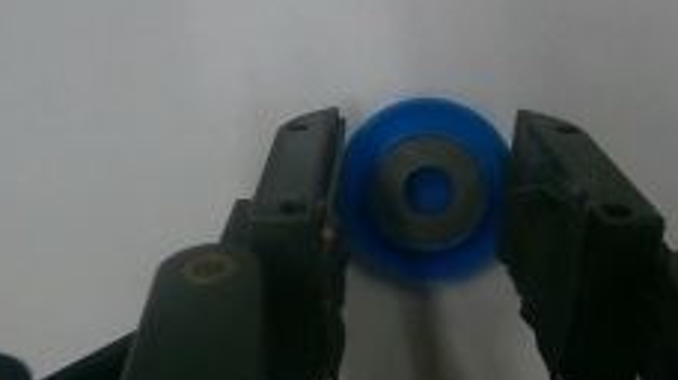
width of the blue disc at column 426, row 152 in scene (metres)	0.02
